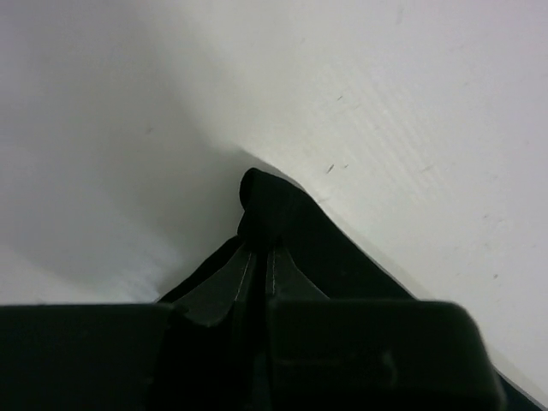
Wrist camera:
Operator: Depth reading at the spot at pixel (116, 105)?
Robot: 4.7 inches
Operator: Depth reading at the cloth seen at (267, 205)?
Robot: 5.7 inches
Operator: Depth reading at the spot at pixel (333, 268)?
Robot: 6.5 inches
Operator: Depth reading at the spot at pixel (509, 170)?
Robot: 6.8 inches
